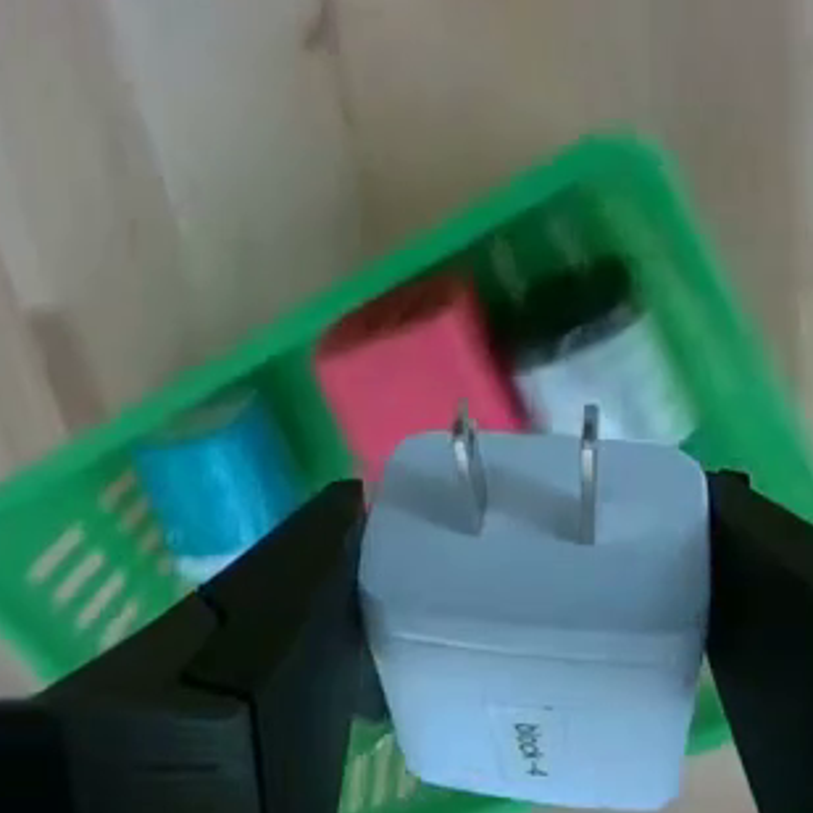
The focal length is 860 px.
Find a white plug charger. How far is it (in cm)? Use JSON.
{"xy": [532, 638], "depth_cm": 8.6}
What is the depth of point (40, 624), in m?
0.173
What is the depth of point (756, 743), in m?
0.085
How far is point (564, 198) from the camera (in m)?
0.170
